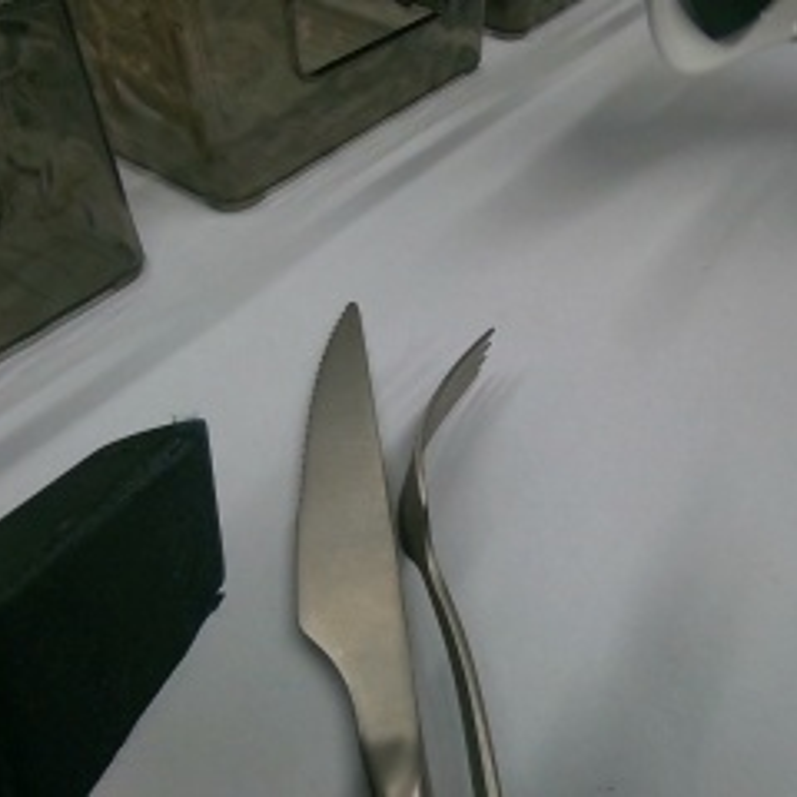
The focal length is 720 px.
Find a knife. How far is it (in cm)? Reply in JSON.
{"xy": [350, 579], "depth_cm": 15.0}
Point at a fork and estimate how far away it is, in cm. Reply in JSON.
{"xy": [413, 519], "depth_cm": 15.8}
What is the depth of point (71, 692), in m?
0.06
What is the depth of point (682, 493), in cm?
17.6
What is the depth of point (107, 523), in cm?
6.5
